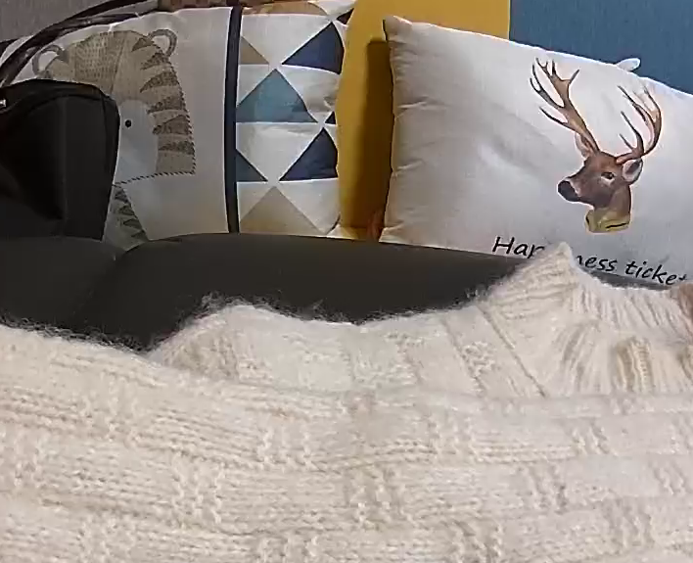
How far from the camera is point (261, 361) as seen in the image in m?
0.164

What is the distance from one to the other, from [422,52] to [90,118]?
37.4 centimetres

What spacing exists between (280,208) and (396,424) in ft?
1.793

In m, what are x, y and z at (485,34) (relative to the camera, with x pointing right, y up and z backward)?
(0.181, 0.333, -0.735)

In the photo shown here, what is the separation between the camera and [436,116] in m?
0.670

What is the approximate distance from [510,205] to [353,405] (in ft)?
1.828

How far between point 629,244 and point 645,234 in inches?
1.02

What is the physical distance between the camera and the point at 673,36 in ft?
2.463

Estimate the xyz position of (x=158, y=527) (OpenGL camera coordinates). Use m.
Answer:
(-0.038, -0.047, -0.107)

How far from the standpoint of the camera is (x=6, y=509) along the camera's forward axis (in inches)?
3.75

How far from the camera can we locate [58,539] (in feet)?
0.316

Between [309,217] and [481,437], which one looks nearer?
[481,437]

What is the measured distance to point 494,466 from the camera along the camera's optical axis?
0.450 feet

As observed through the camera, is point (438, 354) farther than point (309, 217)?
No

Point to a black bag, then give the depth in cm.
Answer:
(17, 164), 55.0 cm

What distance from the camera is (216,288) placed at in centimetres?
25.9

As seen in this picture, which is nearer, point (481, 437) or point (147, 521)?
point (147, 521)

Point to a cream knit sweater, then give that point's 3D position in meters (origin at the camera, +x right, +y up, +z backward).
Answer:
[418,467], at (0.017, -0.042, -0.133)

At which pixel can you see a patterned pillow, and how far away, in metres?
(261, 115), 0.640 metres

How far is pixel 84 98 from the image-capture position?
21.96 inches
